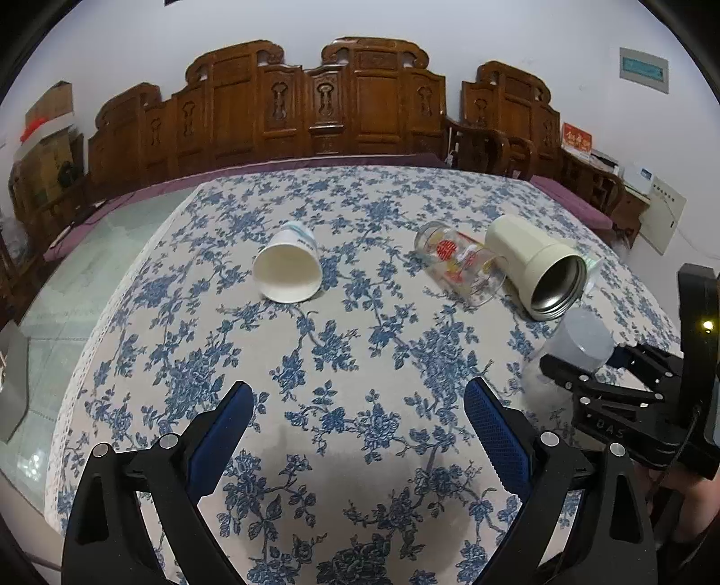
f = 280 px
Euclidean the cream steel-lined tumbler at (536, 270)–the white paper cup at (288, 270):
10.0 in
distance from camera to the surface at (352, 168):
25.2 in
farther item, the cream steel-lined tumbler at (536, 270) vs the surface at (402, 94):
the surface at (402, 94)
